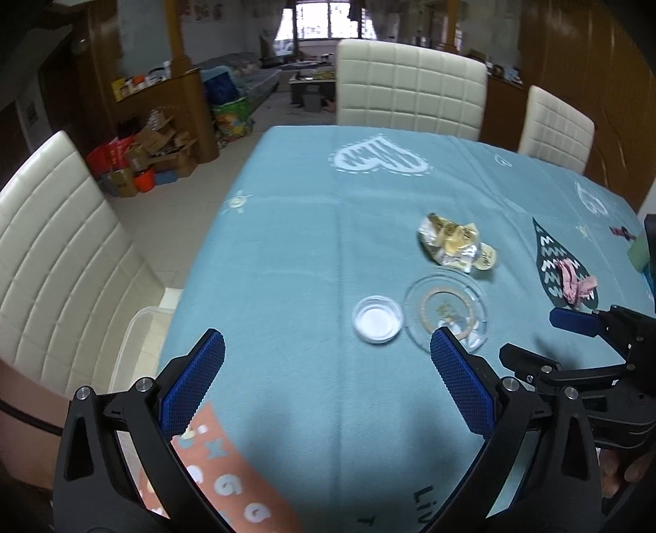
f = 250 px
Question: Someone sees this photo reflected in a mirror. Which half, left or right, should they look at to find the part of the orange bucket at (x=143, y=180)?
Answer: right

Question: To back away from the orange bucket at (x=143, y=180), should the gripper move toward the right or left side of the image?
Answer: right

